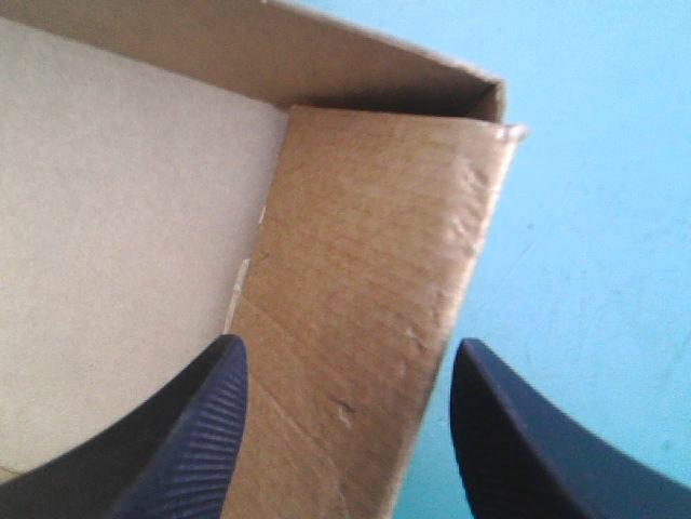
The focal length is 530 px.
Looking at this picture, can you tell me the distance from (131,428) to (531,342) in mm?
190

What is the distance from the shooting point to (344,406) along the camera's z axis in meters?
0.140

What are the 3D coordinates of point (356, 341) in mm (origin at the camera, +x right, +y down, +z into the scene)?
(3, 28, 141)

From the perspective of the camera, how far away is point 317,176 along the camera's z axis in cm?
17.4

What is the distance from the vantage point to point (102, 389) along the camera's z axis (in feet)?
0.738

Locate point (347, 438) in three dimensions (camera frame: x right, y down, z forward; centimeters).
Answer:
(0.1, 5.2, 13.7)

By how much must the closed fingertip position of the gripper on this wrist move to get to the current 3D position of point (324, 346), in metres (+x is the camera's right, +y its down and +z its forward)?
(-0.007, 0.000, 0.030)

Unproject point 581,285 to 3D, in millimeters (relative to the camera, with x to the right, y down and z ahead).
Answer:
(101, 22, 230)

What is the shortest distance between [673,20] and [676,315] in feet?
0.405

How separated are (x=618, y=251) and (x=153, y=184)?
196 mm

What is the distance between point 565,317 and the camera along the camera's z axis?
231mm

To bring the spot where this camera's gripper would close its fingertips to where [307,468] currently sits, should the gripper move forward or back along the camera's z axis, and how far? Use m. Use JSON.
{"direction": "forward", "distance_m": 0.026}

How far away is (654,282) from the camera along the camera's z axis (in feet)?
0.757

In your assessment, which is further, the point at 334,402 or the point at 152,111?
the point at 152,111

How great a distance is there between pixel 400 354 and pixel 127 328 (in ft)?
0.464

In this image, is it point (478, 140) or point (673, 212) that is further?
point (673, 212)

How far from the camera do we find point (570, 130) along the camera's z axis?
0.733ft

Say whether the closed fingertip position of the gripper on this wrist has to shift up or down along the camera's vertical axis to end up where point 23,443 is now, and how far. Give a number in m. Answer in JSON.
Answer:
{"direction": "down", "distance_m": 0.055}

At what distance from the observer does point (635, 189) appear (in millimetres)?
226

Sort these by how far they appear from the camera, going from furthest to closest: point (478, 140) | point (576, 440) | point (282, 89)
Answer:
point (282, 89) > point (478, 140) > point (576, 440)

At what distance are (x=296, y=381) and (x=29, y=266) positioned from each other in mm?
132

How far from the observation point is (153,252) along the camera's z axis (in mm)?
221

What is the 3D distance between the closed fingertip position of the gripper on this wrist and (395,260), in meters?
0.030

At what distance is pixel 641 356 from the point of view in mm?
233

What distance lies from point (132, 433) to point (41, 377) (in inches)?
6.89

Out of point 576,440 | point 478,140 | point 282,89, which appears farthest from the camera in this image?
point 282,89

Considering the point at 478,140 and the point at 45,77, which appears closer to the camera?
the point at 478,140
